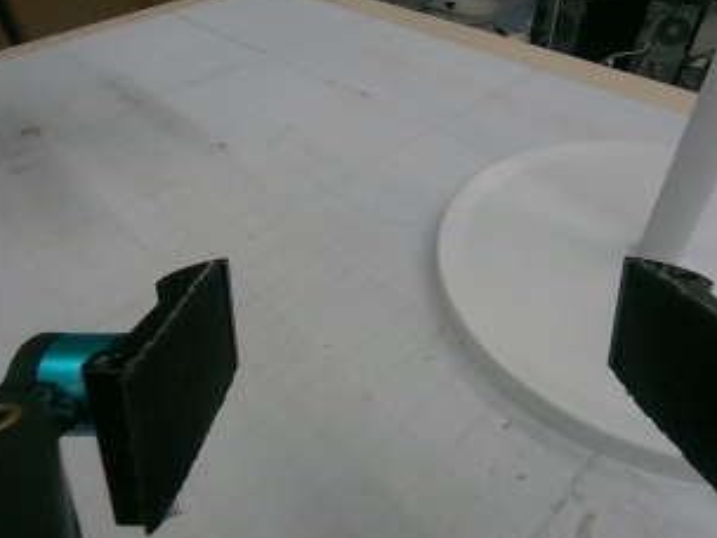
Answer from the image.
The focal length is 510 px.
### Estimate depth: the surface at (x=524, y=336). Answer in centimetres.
20.7

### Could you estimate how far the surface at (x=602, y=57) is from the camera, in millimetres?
1589

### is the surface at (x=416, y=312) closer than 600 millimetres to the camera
Yes

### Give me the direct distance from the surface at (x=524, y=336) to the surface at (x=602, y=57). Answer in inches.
66.8

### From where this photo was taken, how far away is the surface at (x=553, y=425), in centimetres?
18.9

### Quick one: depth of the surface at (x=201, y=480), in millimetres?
185

